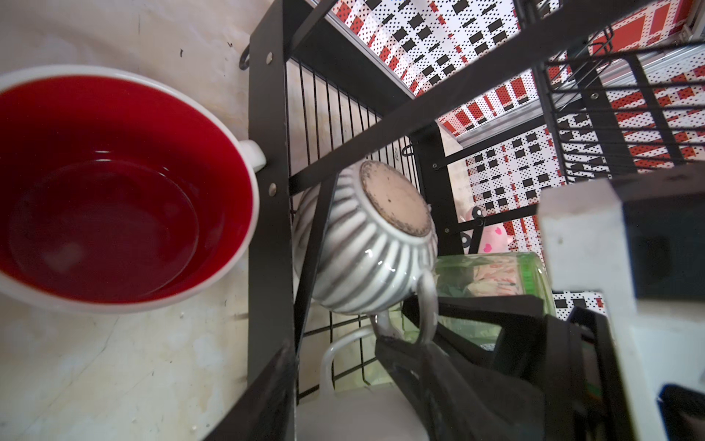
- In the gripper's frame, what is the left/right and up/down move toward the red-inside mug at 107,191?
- 13.5 cm left, 4.0 cm up
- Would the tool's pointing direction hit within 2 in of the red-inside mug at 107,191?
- no
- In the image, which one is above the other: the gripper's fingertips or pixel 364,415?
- the gripper's fingertips
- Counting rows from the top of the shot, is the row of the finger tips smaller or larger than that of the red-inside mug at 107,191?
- larger
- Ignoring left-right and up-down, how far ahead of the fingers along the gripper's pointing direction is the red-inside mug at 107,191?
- around 6.4 cm
